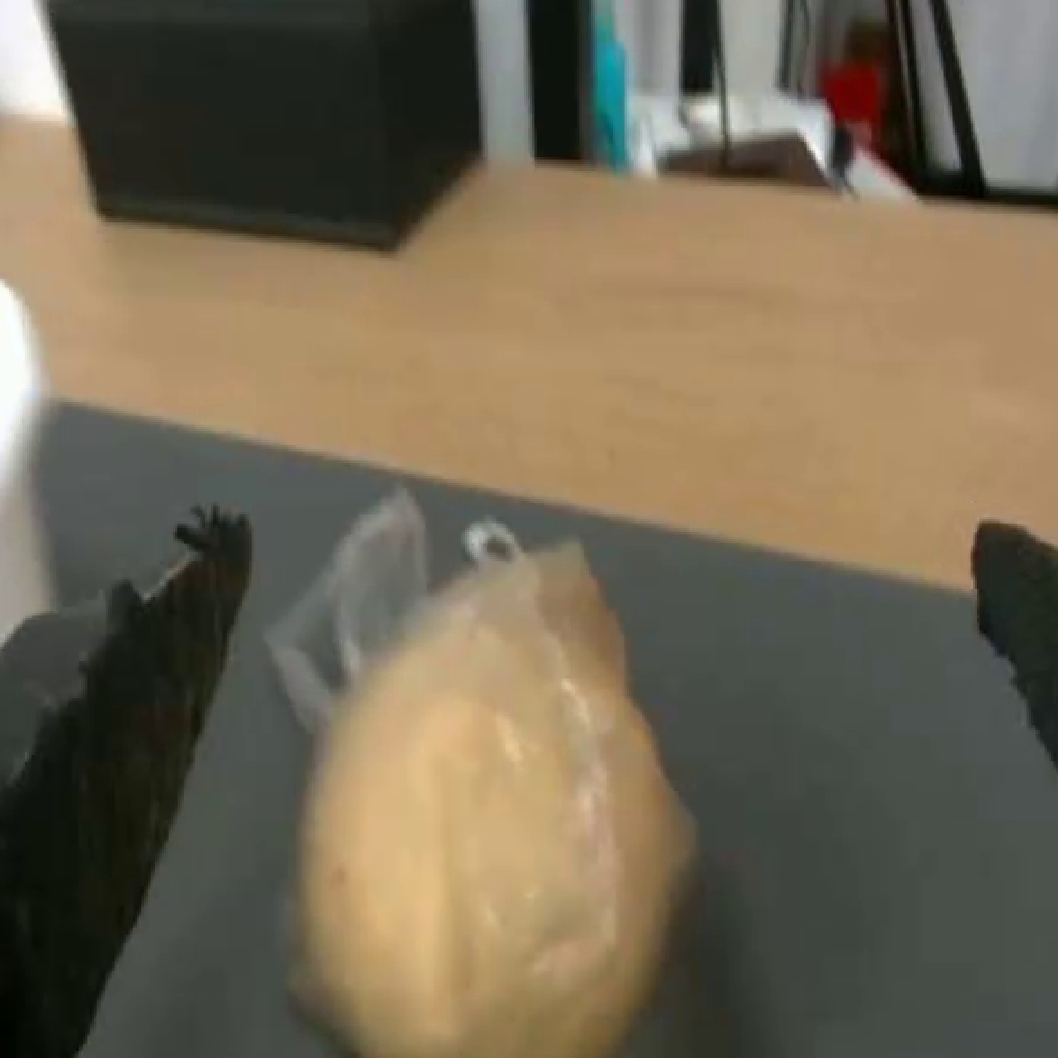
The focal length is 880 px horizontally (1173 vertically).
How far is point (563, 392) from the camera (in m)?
0.328
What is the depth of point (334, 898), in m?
0.152
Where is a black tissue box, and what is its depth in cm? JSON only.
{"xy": [267, 80], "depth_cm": 43.1}
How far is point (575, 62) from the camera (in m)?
0.659
